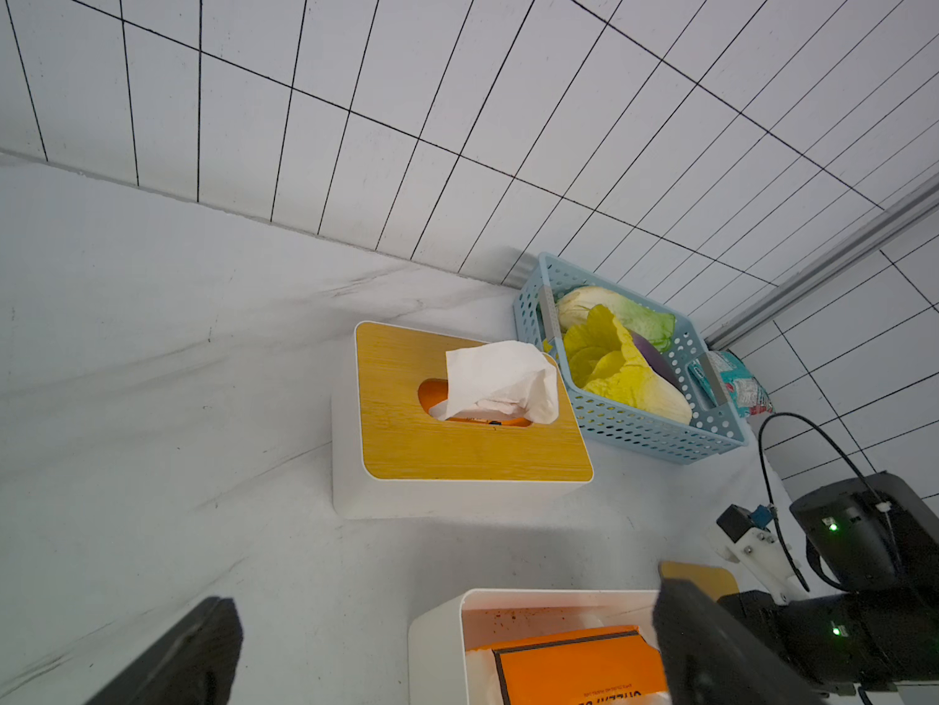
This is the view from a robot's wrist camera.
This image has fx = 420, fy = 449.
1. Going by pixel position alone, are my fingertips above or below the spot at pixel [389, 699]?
above
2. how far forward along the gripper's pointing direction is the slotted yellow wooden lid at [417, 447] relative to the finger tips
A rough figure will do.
18 cm
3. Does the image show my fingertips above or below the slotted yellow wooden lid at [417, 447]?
below
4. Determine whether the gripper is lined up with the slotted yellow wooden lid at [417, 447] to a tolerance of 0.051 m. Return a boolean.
false
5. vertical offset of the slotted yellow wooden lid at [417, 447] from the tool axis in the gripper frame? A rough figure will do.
down: 9 cm
